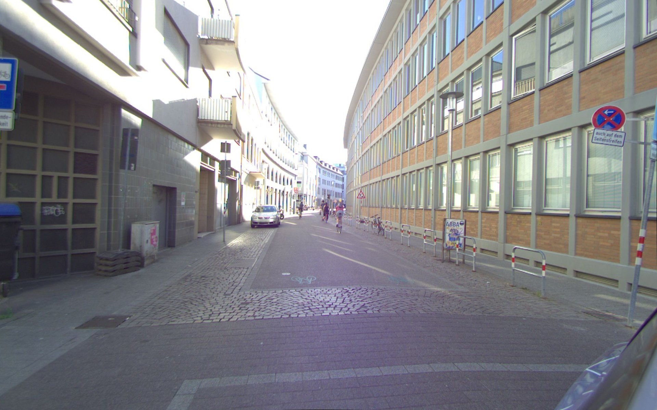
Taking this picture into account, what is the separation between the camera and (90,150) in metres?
7.12

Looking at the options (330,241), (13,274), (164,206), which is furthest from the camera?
(330,241)

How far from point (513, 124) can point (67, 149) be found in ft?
37.3

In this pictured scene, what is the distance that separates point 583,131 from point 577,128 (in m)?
0.14

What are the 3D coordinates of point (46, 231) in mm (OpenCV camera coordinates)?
(-5435, 576, 6646)

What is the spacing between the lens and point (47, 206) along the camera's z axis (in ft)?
21.7

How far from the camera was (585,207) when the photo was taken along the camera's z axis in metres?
7.79

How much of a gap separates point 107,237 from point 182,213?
4.49 meters

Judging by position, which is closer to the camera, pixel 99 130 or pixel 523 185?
pixel 99 130

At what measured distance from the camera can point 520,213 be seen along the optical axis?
384 inches

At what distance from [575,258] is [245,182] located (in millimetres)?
22898

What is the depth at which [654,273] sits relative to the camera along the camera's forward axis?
615 cm

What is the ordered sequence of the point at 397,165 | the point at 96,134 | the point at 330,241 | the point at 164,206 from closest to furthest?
the point at 96,134, the point at 164,206, the point at 330,241, the point at 397,165

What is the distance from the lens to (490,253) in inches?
438

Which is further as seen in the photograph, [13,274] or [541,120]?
[541,120]

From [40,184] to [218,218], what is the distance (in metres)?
13.0

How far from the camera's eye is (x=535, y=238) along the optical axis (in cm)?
914

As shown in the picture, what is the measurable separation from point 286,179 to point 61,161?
58.8 meters

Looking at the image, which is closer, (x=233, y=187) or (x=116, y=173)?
(x=116, y=173)

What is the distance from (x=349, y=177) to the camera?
2106 inches

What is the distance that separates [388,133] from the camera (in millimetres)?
24204

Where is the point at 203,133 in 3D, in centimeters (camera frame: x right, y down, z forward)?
(-496, -267, 1401)

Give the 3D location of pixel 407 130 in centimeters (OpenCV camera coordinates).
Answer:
(497, -405, 2029)
